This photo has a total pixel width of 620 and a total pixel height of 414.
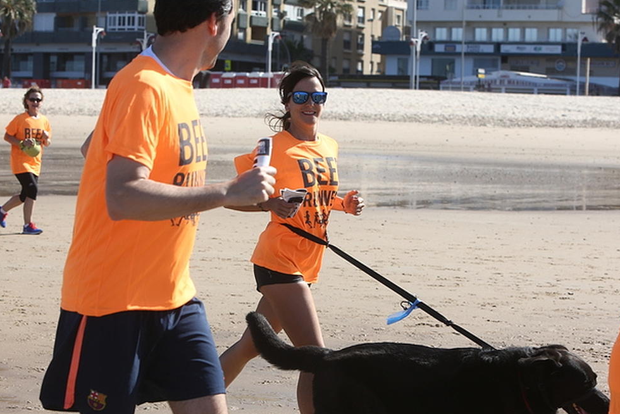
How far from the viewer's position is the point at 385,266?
10.8m

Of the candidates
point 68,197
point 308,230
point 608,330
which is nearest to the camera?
point 308,230

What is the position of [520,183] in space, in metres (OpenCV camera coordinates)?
(4.05, -0.46, 21.23)

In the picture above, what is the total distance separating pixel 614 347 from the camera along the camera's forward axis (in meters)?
3.34

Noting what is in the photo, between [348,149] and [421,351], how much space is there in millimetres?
25036

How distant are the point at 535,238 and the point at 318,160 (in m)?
8.08

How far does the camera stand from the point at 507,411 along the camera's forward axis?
13.5 ft

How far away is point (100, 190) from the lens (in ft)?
10.9

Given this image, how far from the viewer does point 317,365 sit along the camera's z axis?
14.7ft

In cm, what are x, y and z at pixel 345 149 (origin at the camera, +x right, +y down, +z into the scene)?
(95, -154, 2931)

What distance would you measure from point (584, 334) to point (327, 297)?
88.4 inches

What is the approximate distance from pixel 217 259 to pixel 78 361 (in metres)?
7.63

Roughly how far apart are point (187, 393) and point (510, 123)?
3480cm

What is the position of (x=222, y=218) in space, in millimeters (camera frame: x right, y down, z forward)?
(-1141, 152, 14327)

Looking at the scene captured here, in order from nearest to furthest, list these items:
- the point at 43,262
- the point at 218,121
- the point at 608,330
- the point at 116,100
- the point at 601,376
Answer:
the point at 116,100 < the point at 601,376 < the point at 608,330 < the point at 43,262 < the point at 218,121

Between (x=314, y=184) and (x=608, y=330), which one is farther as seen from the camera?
(x=608, y=330)

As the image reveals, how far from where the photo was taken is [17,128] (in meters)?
13.5

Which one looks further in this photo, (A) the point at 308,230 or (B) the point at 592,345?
(B) the point at 592,345

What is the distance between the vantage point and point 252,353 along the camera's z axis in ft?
17.1

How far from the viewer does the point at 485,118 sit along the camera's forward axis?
38.0 metres

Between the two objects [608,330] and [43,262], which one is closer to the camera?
[608,330]

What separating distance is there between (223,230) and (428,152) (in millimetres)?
16261

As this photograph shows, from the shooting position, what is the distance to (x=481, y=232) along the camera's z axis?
1364 centimetres
